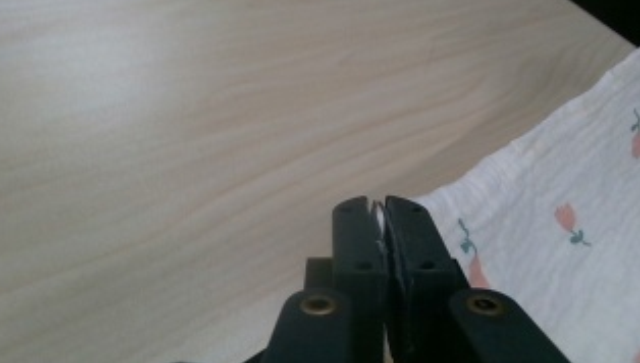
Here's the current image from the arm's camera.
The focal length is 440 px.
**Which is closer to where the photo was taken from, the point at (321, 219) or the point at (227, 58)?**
the point at (321, 219)

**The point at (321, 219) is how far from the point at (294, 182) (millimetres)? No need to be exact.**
22 millimeters

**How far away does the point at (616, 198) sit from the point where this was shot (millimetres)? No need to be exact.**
250 millimeters

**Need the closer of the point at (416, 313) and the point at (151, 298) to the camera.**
the point at (416, 313)

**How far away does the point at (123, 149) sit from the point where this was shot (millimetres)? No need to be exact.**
187 millimeters

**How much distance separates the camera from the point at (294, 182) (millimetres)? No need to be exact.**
203 millimeters

